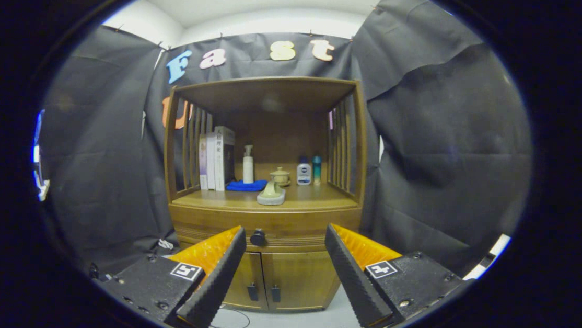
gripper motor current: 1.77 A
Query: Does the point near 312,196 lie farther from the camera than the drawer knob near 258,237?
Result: yes
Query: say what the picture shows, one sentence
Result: A fisheye view of a two-jaw gripper in front of a wooden cabinet with books, bottles and a brush on its shelf.
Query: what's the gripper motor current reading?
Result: 1.77 A
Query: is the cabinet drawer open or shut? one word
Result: Shut
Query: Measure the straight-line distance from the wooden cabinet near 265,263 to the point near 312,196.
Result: roughly 27.8cm
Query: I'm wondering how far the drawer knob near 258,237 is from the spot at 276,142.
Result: roughly 49.2cm
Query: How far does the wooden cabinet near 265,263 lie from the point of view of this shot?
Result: roughly 39.8cm
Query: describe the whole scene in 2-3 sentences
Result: A wooden cabinet stands against a backdrop of black fabric with colorful letters hung above it. Its open shelf holds books, a pump bottle, a blue cloth, a brush, a small pot and a couple of other bottles. Two gripper jaws with orange parts and black-and-white markers reach in from the bottom of the view.
